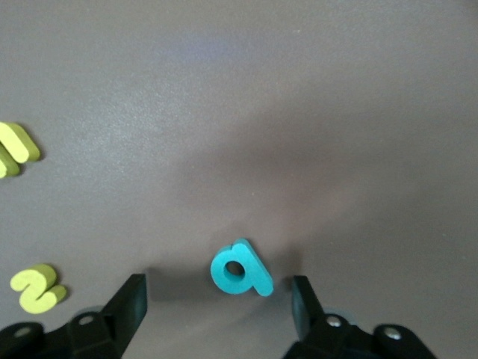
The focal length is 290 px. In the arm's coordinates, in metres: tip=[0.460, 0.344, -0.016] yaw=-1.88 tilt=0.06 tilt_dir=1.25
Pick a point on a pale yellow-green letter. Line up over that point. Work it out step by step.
Pale yellow-green letter: at (16, 146)
Going straight down, the gripper lands at: (221, 286)
Gap right in the picture ≈ -0.097 m
Gap up in the picture ≈ 0.080 m
Picture right, in the arm's axes = (cos(yaw), sin(yaw)) = (cos(-1.88), sin(-1.88)) = (-0.304, -0.953)
Picture up, in the arm's axes = (-sin(yaw), cos(yaw)) = (0.953, -0.304)
Move = gap right * picture right + gap up * picture up = -0.097 * (-0.304, -0.953) + 0.080 * (0.953, -0.304) = (0.106, 0.068) m
New position = tip + move = (0.460, 0.344) + (0.106, 0.068) = (0.566, 0.412) m
Distance to move = sqrt(0.106^2 + 0.068^2) = 0.126 m
Lined up already (within 0.02 m)? 0.126 >= 0.02, so no
